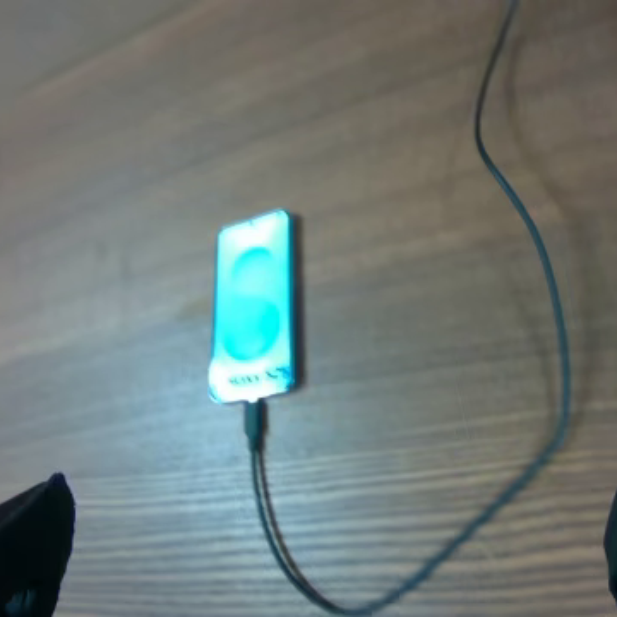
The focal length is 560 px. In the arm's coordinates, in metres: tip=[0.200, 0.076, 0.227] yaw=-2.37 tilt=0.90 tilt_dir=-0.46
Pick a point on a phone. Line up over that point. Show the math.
Phone: pixel (251, 371)
Going straight down, the gripper lands at: (515, 533)
Error right in the image: about -0.170 m
Error up in the image: about 0.108 m
Image right, in the arm's axes = (cos(yaw), sin(yaw)) = (cos(-2.37), sin(-2.37)) = (-0.717, -0.697)
Image up, in the arm's axes = (-sin(yaw), cos(yaw)) = (0.697, -0.717)
Move = error right * image right + error up * image up = -0.170 * (-0.717, -0.697) + 0.108 * (0.697, -0.717) = (0.197, 0.041) m
Target = tip + move = (0.200, 0.076) + (0.197, 0.041) = (0.397, 0.117) m
Distance to move = sqrt(0.197^2 + 0.041^2) = 0.201 m
Already lined up (within 0.02 m)? 0.201 >= 0.02, so no
